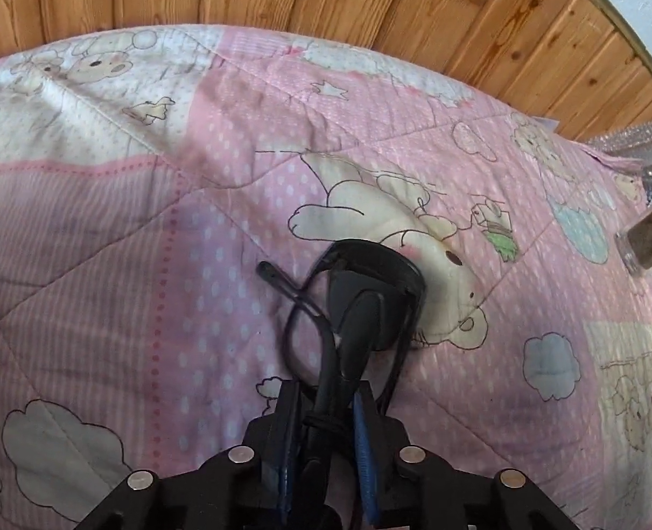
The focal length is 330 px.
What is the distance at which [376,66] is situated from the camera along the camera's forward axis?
0.882 feet

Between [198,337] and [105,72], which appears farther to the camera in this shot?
[105,72]

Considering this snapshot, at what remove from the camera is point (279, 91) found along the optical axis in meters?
0.207

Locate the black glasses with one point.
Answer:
[353, 314]

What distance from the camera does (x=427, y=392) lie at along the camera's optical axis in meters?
0.132

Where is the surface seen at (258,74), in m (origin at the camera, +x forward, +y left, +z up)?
(0.214, 0.048, 0.142)

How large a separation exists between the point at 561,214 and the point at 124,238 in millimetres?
330

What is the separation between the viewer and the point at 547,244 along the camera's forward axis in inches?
8.55

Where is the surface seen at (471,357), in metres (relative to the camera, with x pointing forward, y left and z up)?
(0.147, -0.071, -0.044)

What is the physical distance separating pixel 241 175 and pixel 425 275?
0.104 metres

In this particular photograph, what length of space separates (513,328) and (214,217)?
167 millimetres

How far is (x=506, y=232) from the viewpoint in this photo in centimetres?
20.4

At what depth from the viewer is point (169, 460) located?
0.093m

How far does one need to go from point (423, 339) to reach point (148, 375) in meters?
0.117

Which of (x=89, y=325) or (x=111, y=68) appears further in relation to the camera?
(x=111, y=68)

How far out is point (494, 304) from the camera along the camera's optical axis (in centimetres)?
16.8

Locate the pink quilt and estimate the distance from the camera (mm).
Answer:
(112,281), 117 mm

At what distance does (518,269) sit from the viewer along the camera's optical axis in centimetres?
19.0

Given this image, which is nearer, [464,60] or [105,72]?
[105,72]
